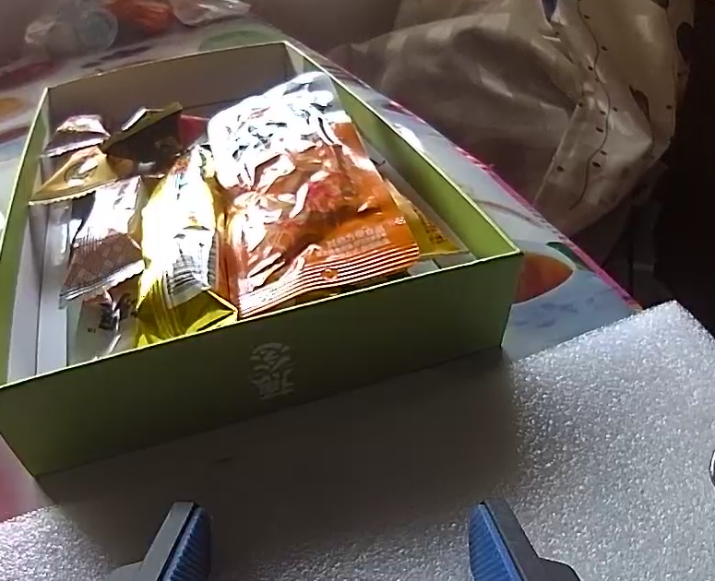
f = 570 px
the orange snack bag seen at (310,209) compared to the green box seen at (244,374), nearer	The green box
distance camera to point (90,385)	12.3 cm
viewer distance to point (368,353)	15.2 cm
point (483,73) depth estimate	59.8 cm
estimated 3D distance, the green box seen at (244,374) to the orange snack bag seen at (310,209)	5.7 cm
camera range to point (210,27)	52.6 cm
